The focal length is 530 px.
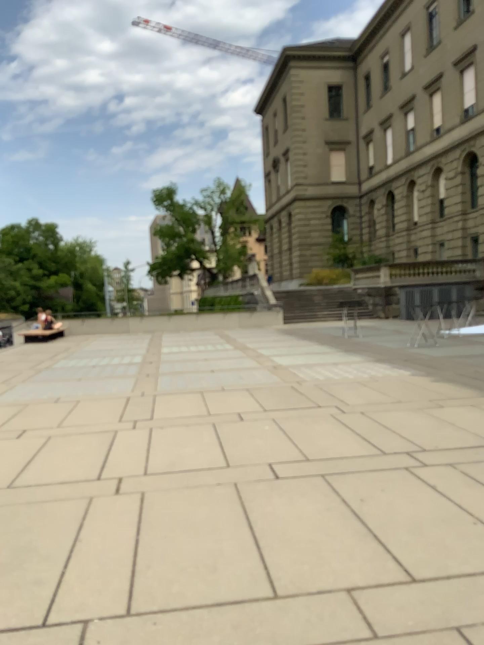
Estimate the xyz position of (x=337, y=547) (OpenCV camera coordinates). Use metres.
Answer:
(0.57, 1.36, 3.19)

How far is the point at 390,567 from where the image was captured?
2.95 m

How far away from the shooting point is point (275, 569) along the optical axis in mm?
2973

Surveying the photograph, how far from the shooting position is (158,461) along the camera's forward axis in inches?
195

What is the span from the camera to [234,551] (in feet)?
10.4

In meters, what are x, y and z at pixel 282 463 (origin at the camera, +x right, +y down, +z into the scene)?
(0.35, 1.26, 4.69)

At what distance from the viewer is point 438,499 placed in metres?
3.81

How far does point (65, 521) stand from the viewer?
12.2ft

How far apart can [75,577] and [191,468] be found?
1815 millimetres

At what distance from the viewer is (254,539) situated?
3.33 meters

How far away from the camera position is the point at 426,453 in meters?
4.74

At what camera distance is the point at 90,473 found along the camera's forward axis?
4.74 meters

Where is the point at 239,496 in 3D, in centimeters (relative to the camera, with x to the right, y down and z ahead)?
(-3, 133, 403)

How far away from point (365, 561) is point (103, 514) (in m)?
1.88
